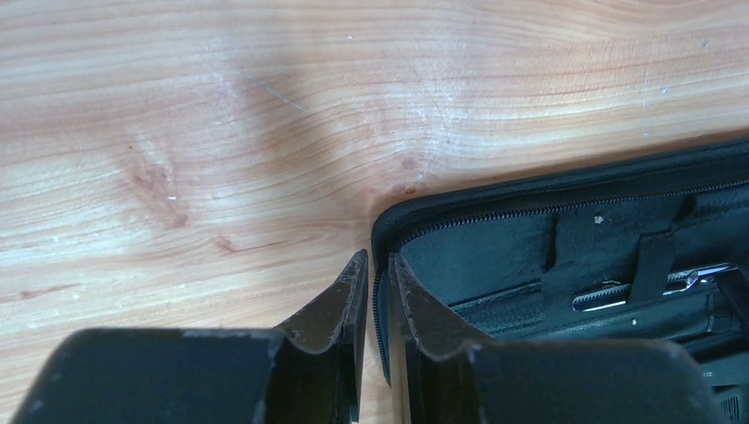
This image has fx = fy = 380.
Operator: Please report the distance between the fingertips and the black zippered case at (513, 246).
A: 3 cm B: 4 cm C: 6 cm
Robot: C
